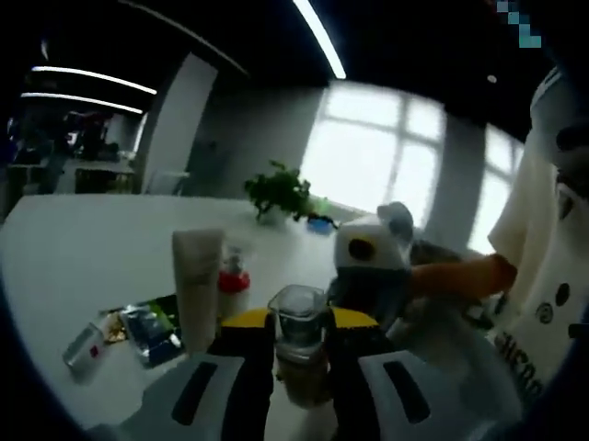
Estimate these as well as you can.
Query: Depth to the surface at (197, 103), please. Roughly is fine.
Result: Approximately 8 feet.
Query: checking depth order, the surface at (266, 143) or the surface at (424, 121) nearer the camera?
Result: The surface at (424, 121).
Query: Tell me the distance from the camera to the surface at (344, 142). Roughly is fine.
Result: Approximately 8 feet.
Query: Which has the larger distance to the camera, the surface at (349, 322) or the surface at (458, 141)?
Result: The surface at (458, 141).
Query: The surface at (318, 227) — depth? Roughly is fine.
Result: Approximately 4 feet.
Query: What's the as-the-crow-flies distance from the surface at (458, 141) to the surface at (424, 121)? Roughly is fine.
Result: Approximately 2 feet.
